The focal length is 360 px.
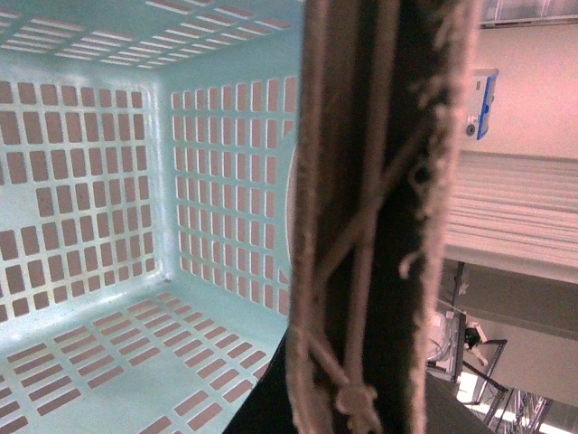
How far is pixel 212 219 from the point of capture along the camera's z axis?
0.31 meters

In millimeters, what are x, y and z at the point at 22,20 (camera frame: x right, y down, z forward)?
(-138, -97, 182)

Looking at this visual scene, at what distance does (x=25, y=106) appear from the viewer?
0.798 ft

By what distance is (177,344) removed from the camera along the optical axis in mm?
290

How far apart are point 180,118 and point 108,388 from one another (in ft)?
0.71

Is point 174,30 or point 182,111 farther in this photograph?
point 182,111

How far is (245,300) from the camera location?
308mm

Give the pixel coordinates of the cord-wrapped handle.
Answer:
(361, 180)

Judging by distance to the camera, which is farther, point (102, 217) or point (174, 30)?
point (102, 217)

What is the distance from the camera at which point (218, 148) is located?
11.40 inches

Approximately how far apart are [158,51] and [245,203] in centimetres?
12.6

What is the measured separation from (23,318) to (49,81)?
0.585ft

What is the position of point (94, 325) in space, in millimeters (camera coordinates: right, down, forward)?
(-167, 95, 298)

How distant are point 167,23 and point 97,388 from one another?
0.24 meters

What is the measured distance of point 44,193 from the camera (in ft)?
0.87

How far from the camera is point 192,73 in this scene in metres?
0.28

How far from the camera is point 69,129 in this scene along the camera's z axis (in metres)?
0.27
